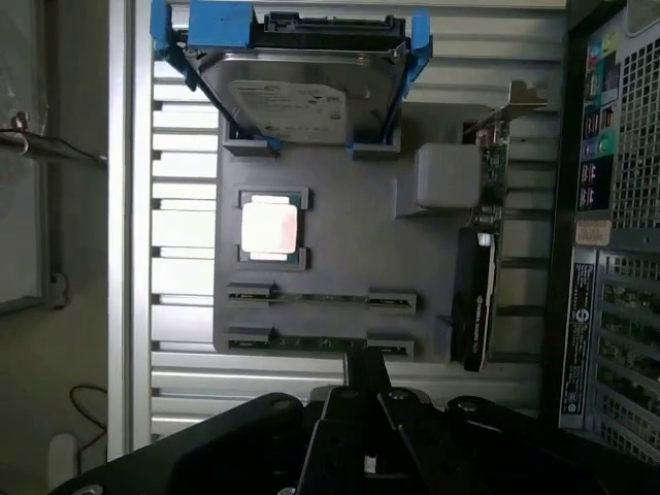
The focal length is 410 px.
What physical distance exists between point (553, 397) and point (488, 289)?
0.14 meters

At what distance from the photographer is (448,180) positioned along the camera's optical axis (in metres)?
0.18

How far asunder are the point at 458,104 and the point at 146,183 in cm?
25.9

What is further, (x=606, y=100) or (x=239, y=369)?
(x=239, y=369)

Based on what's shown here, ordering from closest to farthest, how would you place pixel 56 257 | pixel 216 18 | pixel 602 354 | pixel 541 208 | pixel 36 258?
pixel 216 18 → pixel 602 354 → pixel 541 208 → pixel 36 258 → pixel 56 257

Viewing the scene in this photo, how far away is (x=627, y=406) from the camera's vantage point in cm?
27.0

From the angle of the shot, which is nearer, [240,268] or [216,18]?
[216,18]

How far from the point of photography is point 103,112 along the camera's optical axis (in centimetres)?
116.8

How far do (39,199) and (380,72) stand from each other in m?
1.25

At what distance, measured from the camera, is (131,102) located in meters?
0.34

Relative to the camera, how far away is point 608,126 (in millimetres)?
272

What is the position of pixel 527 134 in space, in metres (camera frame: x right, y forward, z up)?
(0.159, 0.323, 0.094)

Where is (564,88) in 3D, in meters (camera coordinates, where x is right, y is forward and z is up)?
(0.178, 0.303, 0.124)

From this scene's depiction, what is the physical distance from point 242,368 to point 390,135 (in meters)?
0.22

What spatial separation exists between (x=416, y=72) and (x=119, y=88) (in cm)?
26.3

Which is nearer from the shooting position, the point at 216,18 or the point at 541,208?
the point at 216,18

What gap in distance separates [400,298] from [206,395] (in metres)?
0.18

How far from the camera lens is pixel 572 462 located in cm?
8.1

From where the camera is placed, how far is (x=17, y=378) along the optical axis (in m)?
1.24

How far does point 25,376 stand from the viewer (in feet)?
4.05

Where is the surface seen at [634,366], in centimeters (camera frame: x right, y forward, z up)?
(20.1, 26.4, -7.5)

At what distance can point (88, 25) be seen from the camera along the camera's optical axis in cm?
116.1

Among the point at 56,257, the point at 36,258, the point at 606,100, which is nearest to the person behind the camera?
the point at 606,100
